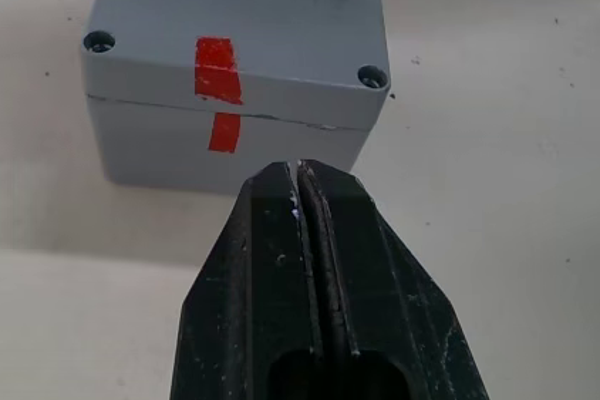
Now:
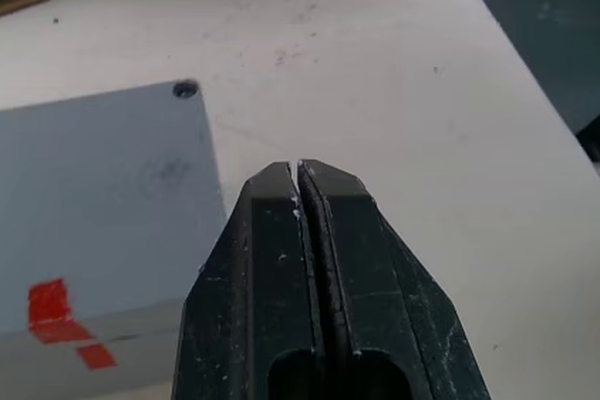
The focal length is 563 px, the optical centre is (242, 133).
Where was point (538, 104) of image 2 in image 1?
out of view
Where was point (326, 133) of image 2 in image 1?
[445, 39]
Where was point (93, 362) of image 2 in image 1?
[216, 140]
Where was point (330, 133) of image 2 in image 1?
[449, 41]
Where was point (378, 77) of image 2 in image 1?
[502, 10]
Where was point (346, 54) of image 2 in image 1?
out of view
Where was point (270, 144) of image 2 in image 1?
[390, 34]
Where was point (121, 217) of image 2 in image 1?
[289, 9]
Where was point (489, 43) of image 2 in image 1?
out of view
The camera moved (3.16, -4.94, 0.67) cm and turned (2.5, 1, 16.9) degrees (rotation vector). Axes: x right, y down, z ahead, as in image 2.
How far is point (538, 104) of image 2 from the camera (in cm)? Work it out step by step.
In image 1: out of view, so can't triangulate
Depth: about 22.6 cm
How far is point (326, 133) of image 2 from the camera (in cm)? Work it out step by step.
In image 1: (445, 39)
Lens distortion: small
With the camera's turn undone = (445, 39) rotated by (-2.5, -1, -16.9) degrees = (401, 12)
Shift in y = 12 - 133 = -121 px
Pixels from centre = 12 - 133 = -121 px
Depth = (focal length * move down - pixels from centre * move ahead) / shift = (563 * (-4.94) - (-121) * 0.67) / (-121) = (-2781.22 - (-81.07)) / (-121) = -2700.15 / (-121) = 22.3 cm
